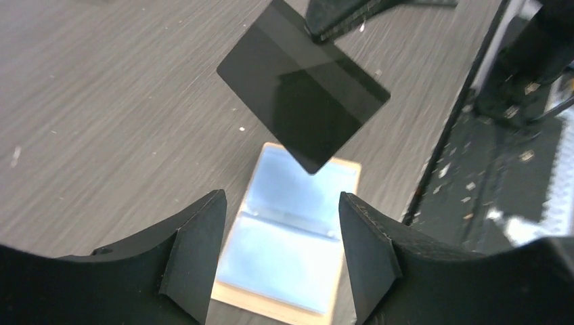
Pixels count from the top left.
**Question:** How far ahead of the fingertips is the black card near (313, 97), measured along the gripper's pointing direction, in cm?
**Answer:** 3.4 centimeters.

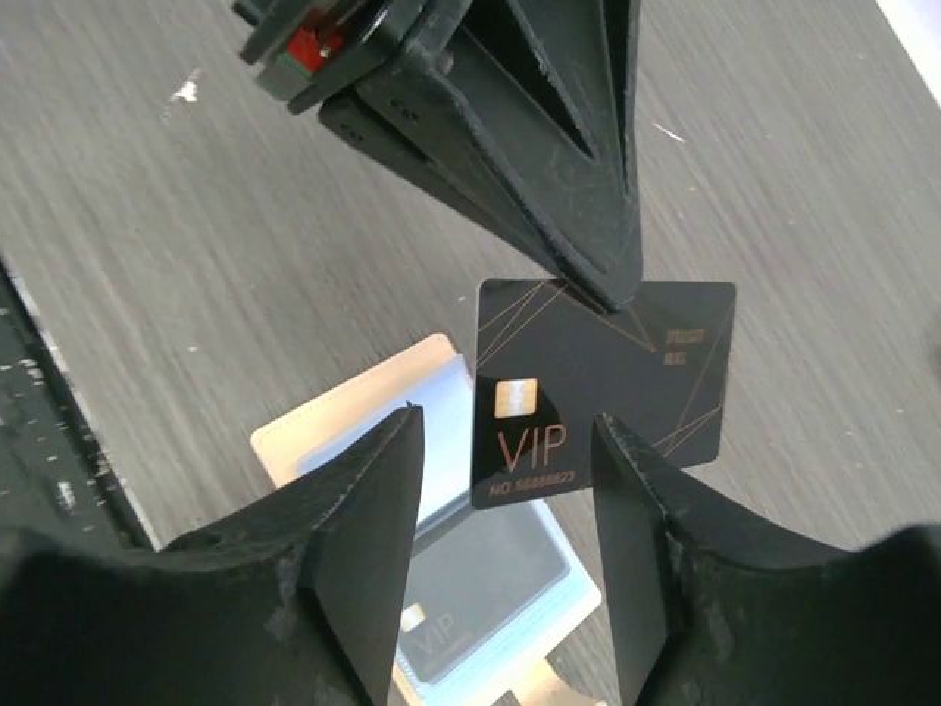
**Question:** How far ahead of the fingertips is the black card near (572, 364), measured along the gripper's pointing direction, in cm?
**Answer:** 1.3 centimeters.

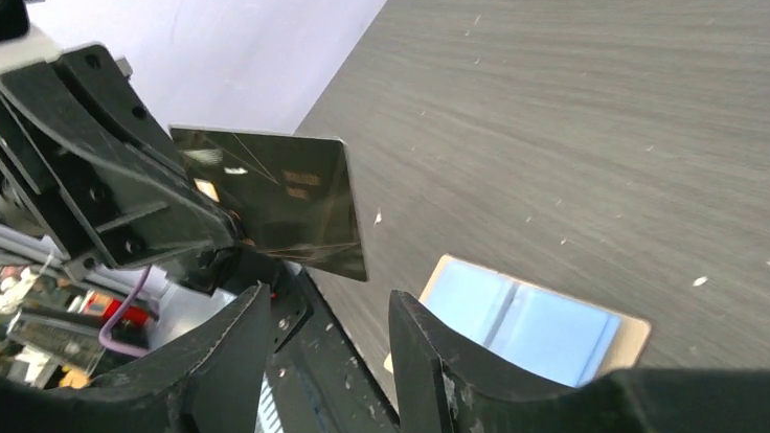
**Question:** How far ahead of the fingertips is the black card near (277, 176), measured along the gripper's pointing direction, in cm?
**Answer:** 3.1 centimeters.

